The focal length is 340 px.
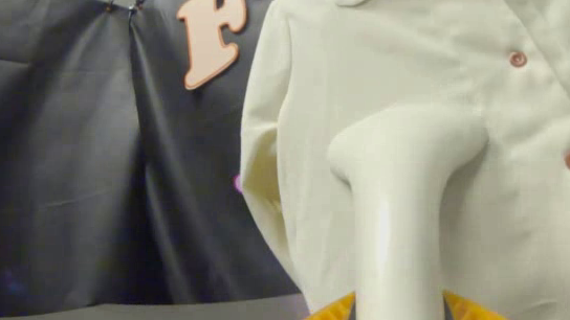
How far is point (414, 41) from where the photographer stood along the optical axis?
25.4 cm

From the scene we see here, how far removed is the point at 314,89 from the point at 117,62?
0.836 m

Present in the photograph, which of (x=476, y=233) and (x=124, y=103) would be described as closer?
(x=476, y=233)

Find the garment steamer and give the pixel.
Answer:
[397, 263]

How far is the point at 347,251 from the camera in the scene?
0.235 meters

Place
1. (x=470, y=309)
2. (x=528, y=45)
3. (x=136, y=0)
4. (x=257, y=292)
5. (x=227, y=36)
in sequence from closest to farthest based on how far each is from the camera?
(x=470, y=309)
(x=528, y=45)
(x=257, y=292)
(x=227, y=36)
(x=136, y=0)

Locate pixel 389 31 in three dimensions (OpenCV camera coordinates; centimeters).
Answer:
(8.3, -12.7, 26.6)

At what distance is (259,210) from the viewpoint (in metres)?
0.291

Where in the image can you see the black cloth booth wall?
(41, 126)

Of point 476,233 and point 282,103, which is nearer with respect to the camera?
point 476,233

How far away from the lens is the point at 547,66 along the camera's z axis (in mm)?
201

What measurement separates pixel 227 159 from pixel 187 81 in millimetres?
259

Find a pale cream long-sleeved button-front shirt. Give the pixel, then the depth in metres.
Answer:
(554,105), 0.193 metres

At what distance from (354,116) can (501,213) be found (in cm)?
13.8

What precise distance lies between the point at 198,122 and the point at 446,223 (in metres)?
0.684

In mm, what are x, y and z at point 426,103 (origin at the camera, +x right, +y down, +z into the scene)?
(104, -50, 237)

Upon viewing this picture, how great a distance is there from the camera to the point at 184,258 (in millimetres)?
723

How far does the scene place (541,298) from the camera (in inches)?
6.57

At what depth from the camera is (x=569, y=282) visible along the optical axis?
0.159 m

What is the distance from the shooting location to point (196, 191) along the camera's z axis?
78.4cm
